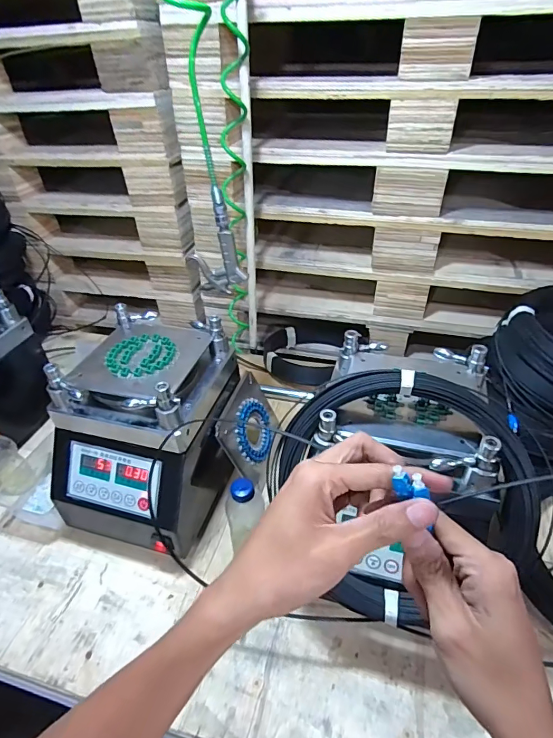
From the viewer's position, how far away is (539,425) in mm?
718

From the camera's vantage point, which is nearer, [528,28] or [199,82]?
[199,82]

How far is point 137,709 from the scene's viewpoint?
0.260 m

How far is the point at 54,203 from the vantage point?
116.9cm

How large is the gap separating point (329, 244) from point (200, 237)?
346mm

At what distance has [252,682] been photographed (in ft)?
1.787

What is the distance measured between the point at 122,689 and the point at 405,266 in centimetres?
92.0

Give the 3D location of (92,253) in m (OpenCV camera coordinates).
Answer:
(-0.530, -0.334, 1.220)

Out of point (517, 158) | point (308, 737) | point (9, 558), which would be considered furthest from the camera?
point (517, 158)

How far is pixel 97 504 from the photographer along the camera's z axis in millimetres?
639

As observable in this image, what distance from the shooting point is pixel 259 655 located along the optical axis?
1.861 feet

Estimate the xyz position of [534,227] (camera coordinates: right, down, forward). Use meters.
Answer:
(0.548, -0.300, 0.897)

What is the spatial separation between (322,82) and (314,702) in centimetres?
102.1

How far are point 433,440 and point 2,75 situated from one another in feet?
4.653

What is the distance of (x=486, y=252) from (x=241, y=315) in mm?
646

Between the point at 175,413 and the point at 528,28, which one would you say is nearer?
the point at 175,413

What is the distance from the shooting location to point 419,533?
9.95 inches

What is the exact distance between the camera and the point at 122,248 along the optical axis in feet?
3.895

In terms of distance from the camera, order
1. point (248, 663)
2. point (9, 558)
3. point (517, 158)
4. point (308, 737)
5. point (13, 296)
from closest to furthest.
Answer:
point (308, 737) → point (248, 663) → point (9, 558) → point (517, 158) → point (13, 296)

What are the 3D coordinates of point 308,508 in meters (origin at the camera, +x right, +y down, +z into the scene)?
(0.020, 0.085, 0.259)

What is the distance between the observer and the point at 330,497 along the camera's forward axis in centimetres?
26.2

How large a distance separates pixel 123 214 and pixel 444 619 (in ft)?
3.755

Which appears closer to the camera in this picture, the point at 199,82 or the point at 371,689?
the point at 371,689
